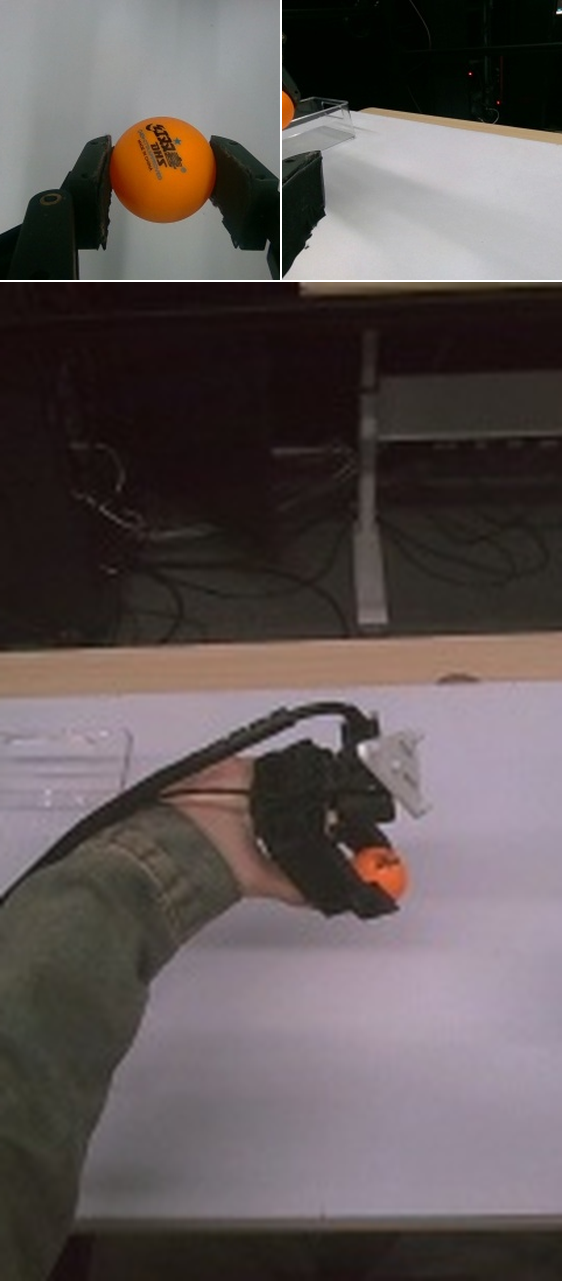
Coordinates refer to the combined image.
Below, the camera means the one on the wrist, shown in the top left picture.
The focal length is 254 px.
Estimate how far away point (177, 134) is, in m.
0.073
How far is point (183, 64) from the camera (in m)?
0.258
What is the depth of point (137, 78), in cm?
26.1
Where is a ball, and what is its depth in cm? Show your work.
Position in the image: (162, 170)
Edges: (162, 117), (162, 222)
Span in pixels = 222 - 117 = 105 px
True span: about 3.1 cm
Depth = focal length * true span / span in pixels = 254 * 3.1 / 105 = 7.5 cm
